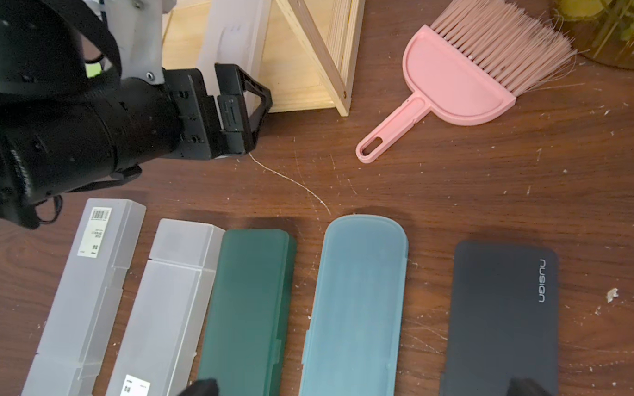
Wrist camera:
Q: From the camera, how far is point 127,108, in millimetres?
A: 244 millimetres
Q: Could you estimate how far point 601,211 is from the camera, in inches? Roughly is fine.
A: 8 inches
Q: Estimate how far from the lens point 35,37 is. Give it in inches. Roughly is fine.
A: 7 inches
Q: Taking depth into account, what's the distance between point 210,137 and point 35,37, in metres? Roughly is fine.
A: 0.12 metres
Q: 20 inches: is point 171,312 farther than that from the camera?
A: no
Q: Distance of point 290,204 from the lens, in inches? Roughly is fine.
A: 13 inches
